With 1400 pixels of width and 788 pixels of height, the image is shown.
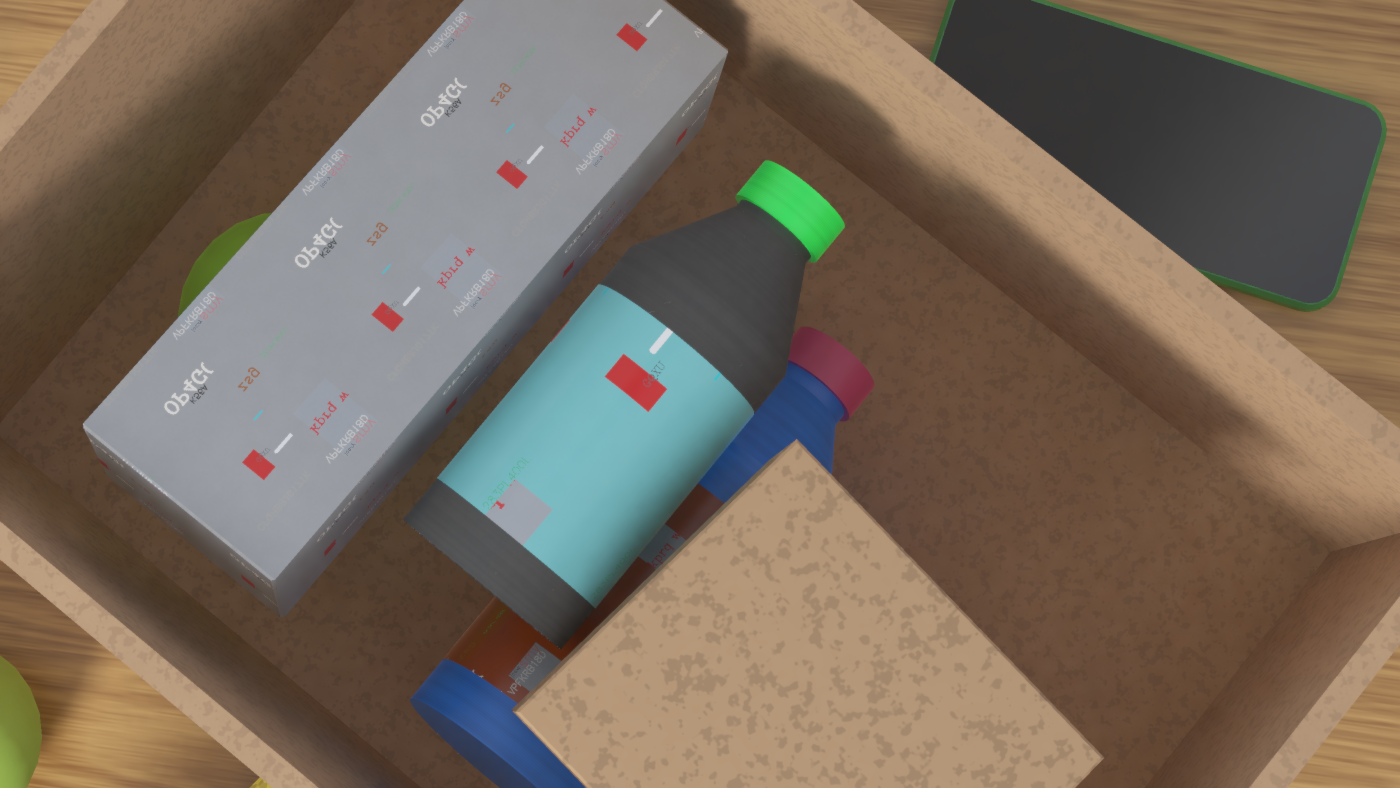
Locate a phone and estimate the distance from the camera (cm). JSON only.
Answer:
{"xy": [1181, 140], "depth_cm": 88.6}

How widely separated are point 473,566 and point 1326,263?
1.039 ft

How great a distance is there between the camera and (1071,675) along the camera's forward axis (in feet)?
2.86

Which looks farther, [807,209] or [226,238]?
[226,238]

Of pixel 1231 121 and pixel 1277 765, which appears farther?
pixel 1231 121

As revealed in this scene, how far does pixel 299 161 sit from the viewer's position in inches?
35.33

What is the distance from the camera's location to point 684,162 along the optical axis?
894 mm

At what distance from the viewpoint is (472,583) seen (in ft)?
2.89

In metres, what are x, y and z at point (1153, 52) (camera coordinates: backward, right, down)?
(-0.889, 0.149, -0.113)

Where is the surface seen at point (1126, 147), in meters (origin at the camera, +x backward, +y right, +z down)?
(-0.886, 0.140, -0.081)

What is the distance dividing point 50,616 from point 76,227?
140mm

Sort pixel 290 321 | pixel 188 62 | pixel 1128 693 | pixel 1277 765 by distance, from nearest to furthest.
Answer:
1. pixel 1277 765
2. pixel 290 321
3. pixel 188 62
4. pixel 1128 693

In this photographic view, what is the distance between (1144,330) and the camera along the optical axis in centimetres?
78.7

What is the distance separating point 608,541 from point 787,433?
89 mm

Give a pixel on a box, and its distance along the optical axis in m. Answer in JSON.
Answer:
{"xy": [798, 665], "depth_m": 0.710}

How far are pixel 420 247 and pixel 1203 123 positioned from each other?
0.915 feet

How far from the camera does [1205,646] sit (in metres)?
0.87

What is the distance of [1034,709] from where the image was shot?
71.4cm

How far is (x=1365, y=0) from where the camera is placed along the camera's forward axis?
0.90m
